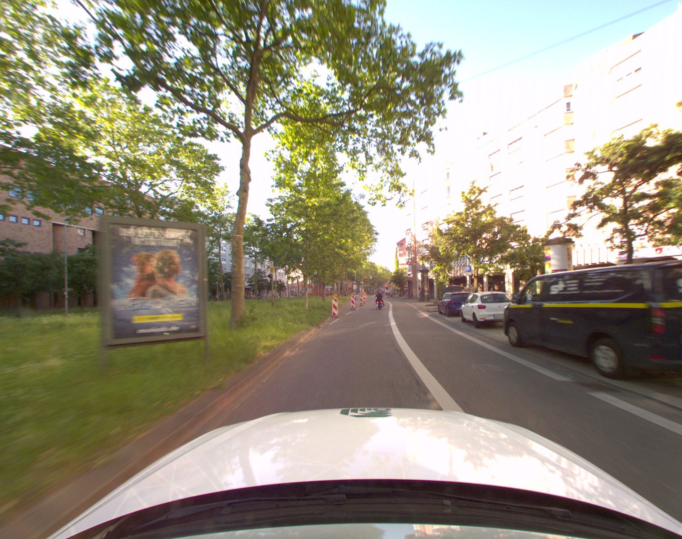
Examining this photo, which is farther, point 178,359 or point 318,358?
point 318,358

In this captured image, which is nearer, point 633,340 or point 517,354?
point 633,340

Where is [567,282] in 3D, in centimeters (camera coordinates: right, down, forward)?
(461, 26, 604)

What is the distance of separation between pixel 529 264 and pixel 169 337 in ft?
96.6

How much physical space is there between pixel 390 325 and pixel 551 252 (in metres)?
11.2

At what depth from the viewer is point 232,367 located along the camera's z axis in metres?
5.61

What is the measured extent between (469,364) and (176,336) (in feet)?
18.0

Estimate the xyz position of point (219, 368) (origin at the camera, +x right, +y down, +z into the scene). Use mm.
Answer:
(-2082, 1680, 5402)

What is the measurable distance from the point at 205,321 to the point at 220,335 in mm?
1586

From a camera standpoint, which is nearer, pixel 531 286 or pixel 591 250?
pixel 531 286

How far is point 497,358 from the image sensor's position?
669 cm

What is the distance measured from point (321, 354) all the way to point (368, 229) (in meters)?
34.0

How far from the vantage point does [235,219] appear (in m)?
9.38

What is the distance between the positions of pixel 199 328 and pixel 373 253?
59922 mm

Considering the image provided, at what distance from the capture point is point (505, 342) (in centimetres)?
871

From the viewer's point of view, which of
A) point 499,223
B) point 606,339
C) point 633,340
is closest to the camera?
point 633,340

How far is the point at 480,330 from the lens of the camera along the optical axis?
11.4 metres

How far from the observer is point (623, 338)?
4652mm

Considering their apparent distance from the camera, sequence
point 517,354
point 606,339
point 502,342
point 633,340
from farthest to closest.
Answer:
1. point 502,342
2. point 517,354
3. point 606,339
4. point 633,340

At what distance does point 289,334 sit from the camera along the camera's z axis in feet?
32.0

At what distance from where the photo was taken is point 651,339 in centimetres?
425

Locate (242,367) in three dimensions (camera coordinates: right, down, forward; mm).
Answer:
(-1749, 1746, 5612)

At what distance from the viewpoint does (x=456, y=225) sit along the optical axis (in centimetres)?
2262
